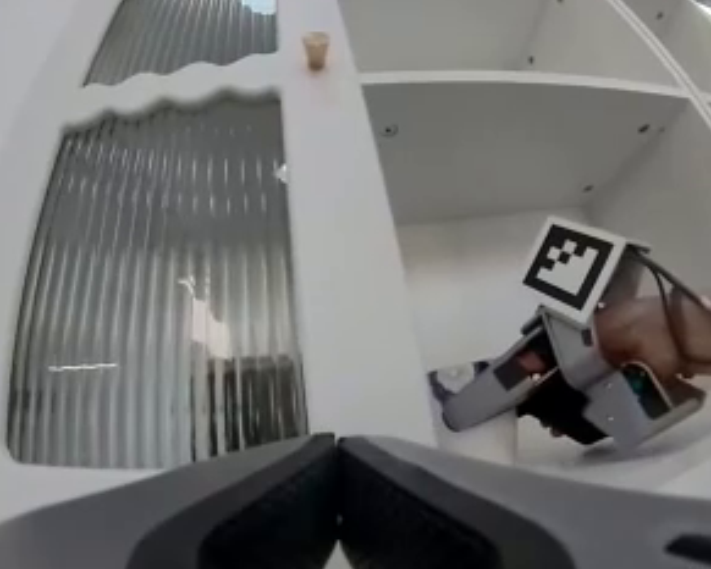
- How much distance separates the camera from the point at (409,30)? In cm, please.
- About 53.3 centimeters.
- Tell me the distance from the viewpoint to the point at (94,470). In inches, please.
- The camera is 6.2 inches from the point at (94,470).
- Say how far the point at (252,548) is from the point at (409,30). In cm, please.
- Somewhere around 67.8 centimeters.
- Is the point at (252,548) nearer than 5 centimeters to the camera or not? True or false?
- false
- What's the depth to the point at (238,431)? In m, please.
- It's 0.173 meters away.
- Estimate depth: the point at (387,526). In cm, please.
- Close to 8.7 centimeters.
